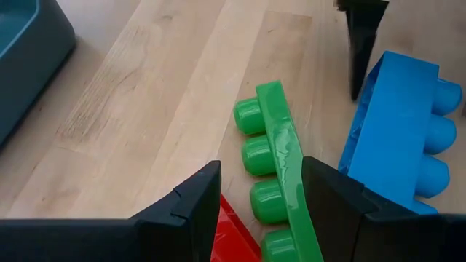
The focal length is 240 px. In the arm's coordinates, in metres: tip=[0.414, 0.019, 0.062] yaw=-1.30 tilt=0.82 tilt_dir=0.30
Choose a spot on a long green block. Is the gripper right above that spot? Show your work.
Long green block: at (280, 178)
Going straight down, the gripper lands at: (254, 193)
Gap right in the image: about 0.015 m
Gap up in the image: about 0.007 m
Image right, in the arm's axes = (cos(yaw), sin(yaw)) = (cos(-1.30), sin(-1.30)) = (0.267, -0.964)
Image up, in the arm's axes = (-sin(yaw), cos(yaw)) = (0.964, 0.267)
Move = gap right * image right + gap up * image up = 0.015 * (0.267, -0.964) + 0.007 * (0.964, 0.267) = (0.011, -0.013) m
New position = tip + move = (0.414, 0.019) + (0.011, -0.013) = (0.425, 0.006) m
Distance to move = sqrt(0.011^2 + (-0.013)^2) = 0.017 m
Lined up (within 0.02 m)? 0.017 < 0.02, so yes
